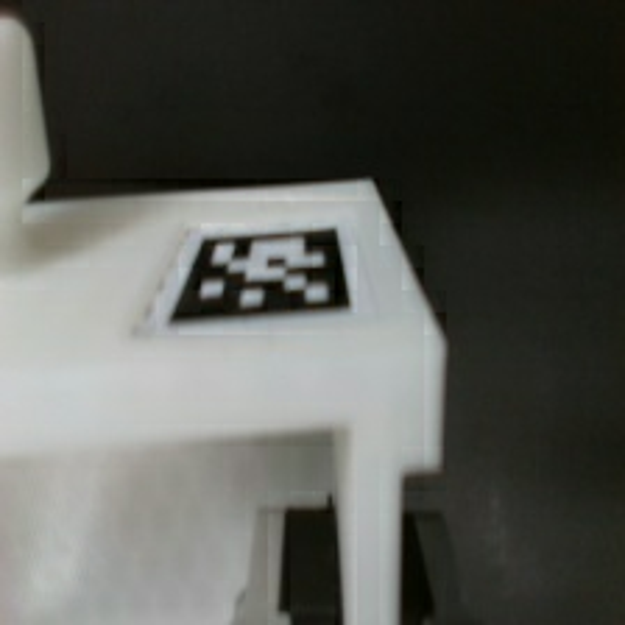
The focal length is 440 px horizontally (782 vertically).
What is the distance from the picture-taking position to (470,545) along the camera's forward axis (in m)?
0.11

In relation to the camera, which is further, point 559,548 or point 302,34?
point 559,548

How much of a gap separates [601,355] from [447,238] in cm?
4.0

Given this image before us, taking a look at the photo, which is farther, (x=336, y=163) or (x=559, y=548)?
(x=559, y=548)

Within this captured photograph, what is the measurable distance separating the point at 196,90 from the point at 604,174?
3.39 inches

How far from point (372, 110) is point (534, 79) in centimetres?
3.3

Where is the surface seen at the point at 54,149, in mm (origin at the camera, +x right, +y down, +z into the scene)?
(-55, -19, 93)

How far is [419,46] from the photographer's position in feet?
0.29

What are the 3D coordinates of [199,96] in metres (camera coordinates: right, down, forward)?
(-0.024, -0.024, 0.091)

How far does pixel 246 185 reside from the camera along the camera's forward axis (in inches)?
3.76

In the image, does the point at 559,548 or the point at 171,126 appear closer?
the point at 171,126

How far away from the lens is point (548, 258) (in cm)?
9.8

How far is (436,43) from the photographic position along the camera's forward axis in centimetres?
8.9

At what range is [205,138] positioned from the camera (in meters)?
0.09

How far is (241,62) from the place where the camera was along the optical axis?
0.09 metres

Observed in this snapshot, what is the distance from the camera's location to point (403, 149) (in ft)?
0.30

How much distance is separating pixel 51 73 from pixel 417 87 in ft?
0.24

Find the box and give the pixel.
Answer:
(266, 322)
